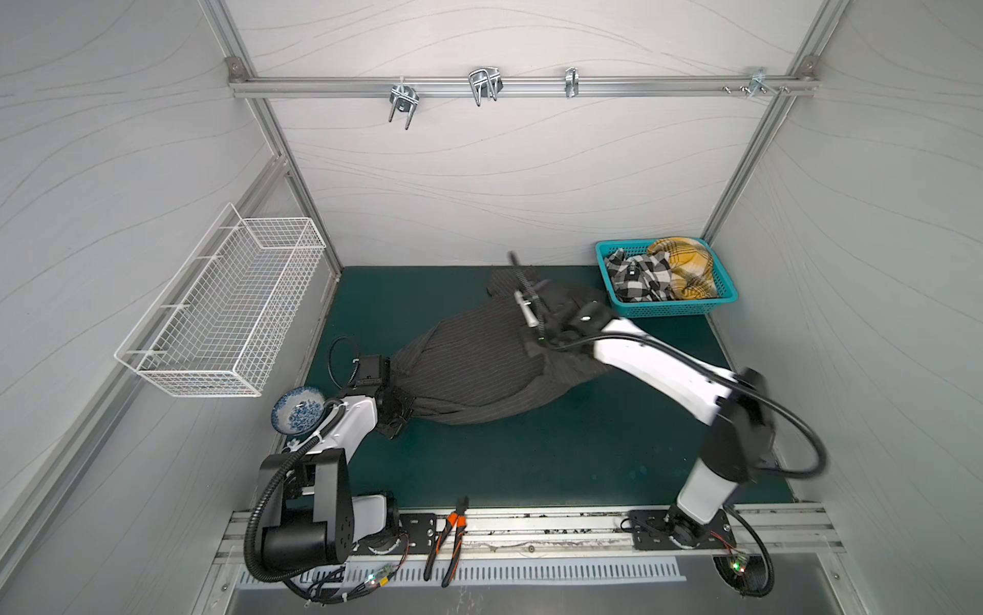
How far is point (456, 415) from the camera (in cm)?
90.2
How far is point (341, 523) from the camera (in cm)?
43.3
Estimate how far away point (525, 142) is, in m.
0.946
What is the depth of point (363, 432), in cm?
59.2
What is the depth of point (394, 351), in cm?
101.4
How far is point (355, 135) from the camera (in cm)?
93.5
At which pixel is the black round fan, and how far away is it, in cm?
(747, 575), 73.6 cm
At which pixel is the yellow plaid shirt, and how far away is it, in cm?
(695, 278), 108.8 cm
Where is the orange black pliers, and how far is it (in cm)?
(457, 521), 75.9 cm
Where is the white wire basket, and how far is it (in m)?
(230, 310), 0.718 m
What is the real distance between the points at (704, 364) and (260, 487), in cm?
56.5
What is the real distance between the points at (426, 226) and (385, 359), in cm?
51.0
